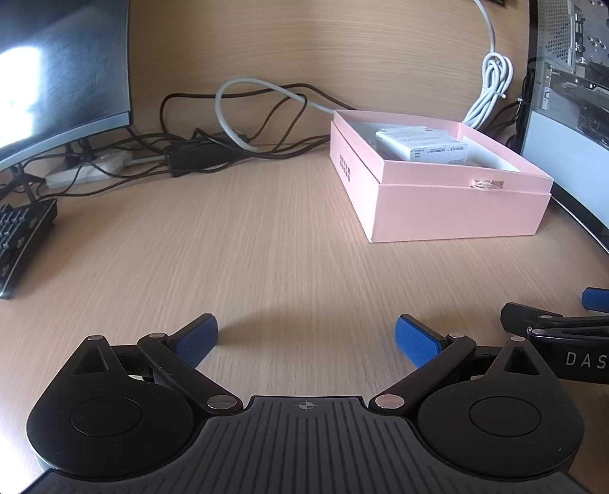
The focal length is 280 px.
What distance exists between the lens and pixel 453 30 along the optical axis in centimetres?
29.5

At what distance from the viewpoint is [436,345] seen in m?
0.10

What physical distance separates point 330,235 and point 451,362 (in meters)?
0.16

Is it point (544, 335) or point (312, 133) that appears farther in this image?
point (312, 133)

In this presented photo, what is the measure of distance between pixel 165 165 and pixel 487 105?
0.49 metres

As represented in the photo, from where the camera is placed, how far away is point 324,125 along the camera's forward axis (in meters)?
0.40

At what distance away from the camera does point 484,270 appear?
196mm

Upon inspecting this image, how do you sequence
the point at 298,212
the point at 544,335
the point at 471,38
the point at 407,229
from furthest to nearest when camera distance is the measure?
the point at 471,38, the point at 298,212, the point at 407,229, the point at 544,335

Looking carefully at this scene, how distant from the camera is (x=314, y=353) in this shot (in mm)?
146

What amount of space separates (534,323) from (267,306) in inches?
6.48

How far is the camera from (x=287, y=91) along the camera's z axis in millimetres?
351

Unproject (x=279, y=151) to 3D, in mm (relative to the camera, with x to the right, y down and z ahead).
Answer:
(-39, -143, 388)

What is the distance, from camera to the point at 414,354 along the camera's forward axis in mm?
119

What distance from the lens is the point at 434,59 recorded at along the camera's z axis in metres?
0.33

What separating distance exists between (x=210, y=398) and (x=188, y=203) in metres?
0.25

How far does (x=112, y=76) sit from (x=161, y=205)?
0.17 meters

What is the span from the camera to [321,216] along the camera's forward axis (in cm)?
25.4

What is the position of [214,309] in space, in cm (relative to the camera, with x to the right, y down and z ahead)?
(-5.8, 3.6, 17.0)

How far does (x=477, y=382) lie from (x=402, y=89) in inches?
16.88

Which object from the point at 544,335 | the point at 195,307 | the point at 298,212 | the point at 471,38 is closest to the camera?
the point at 544,335

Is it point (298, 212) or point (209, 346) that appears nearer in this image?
point (209, 346)

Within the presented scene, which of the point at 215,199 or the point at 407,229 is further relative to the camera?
the point at 215,199

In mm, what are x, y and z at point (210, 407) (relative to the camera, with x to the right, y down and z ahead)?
(-23, 37, 58)
